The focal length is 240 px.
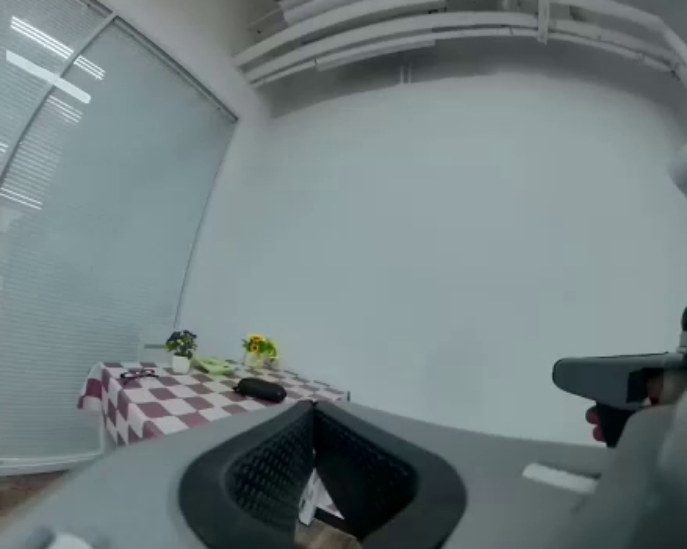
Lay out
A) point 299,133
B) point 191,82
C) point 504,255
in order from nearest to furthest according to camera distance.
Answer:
point 504,255 → point 191,82 → point 299,133

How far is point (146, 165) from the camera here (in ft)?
3.049

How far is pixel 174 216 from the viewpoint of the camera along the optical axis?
112.6 centimetres

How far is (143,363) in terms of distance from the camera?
645mm

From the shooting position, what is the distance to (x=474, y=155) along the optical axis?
107.7 cm

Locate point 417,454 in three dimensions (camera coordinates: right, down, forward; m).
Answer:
(0.024, 0.055, 0.061)

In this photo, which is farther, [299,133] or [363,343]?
[299,133]

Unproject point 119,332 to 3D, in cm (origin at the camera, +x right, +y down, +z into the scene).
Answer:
(-111.8, 28.1, 86.0)

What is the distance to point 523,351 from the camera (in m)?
0.807

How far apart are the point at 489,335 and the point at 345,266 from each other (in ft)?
2.310

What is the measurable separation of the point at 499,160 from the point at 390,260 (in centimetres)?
75.6

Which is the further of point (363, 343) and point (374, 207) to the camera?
point (374, 207)

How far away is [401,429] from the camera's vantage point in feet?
0.255

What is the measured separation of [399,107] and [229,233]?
137.9cm

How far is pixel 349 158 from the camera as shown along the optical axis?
1326mm

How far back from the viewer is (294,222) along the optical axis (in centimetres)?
133.7

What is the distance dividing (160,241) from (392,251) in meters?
1.217

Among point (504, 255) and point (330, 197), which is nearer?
point (504, 255)

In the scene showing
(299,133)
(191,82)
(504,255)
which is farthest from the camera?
(299,133)

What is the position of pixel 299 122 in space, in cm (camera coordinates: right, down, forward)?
(-29.9, -113.4, 158.1)

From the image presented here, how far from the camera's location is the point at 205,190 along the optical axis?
1.297m

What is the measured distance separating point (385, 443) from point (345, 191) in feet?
4.310

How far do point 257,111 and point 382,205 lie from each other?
1.316 m
